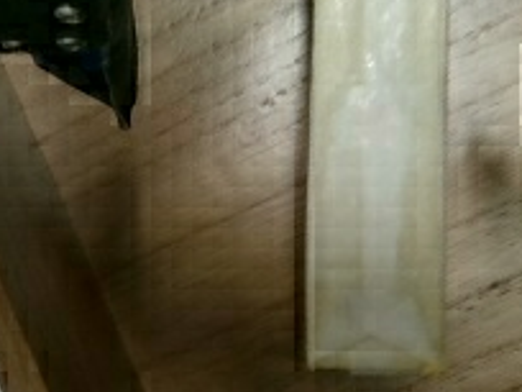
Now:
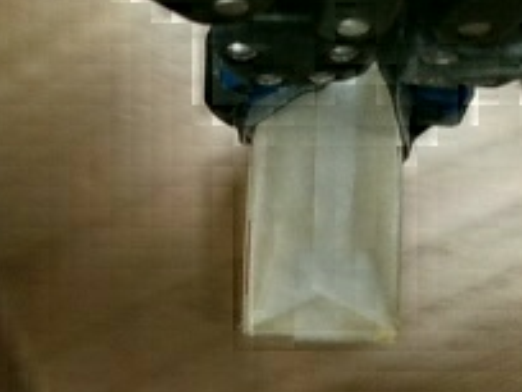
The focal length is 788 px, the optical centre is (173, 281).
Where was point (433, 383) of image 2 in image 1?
out of view
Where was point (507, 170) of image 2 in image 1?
out of view
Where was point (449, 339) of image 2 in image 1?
out of view
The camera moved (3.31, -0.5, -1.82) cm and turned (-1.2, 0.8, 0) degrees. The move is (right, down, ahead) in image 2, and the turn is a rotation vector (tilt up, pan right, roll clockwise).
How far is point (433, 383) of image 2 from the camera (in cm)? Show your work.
Same point in image 1: out of view, so can't triangulate
Estimated depth ≈ 22.8 cm
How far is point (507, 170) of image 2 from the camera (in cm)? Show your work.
Same point in image 1: out of view, so can't triangulate
Estimated depth ≈ 22.3 cm
